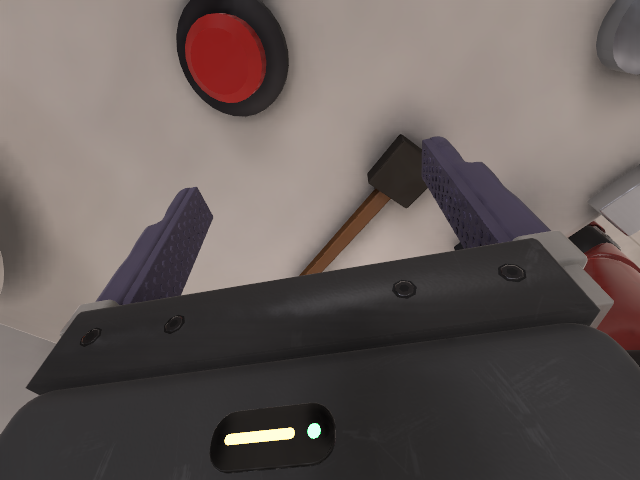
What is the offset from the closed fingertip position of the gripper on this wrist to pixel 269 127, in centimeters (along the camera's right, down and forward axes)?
(-3.7, -6.6, 10.2)

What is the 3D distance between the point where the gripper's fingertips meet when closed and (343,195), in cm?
13.9

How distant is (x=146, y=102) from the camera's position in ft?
0.81

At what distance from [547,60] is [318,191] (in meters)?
0.20

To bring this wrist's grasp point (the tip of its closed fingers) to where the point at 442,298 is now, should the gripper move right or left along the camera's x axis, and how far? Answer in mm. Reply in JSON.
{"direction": "right", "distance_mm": 29}

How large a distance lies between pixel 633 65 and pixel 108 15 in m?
0.36

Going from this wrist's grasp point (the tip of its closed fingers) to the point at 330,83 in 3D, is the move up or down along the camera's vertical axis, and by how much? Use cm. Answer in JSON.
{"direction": "up", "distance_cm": 9.1}

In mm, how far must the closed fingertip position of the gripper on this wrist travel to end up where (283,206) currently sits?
151

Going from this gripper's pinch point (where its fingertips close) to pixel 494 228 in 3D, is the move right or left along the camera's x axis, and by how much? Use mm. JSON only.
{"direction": "right", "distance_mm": 56}

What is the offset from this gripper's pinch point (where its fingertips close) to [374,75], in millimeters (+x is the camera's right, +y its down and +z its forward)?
(46, -94, 74)

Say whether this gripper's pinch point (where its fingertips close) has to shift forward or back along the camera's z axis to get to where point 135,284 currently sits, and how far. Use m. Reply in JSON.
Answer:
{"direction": "back", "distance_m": 0.049}

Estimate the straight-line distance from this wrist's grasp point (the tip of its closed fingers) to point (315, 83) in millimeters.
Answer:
121

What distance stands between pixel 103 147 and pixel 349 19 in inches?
9.46

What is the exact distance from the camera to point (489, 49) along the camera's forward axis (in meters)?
0.21

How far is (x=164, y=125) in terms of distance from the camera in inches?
10.14

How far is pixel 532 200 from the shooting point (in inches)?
10.79

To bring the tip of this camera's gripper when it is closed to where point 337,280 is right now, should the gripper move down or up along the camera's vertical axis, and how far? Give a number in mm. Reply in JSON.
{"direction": "down", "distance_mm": 39}

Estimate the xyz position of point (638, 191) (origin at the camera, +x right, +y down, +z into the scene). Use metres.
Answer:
(0.261, -0.040, 0.243)

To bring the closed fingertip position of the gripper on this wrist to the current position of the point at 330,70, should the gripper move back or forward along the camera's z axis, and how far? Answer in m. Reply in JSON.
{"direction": "forward", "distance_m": 0.074}

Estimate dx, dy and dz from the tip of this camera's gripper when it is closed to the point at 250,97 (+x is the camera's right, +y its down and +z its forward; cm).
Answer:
(-4.7, -7.9, 7.6)
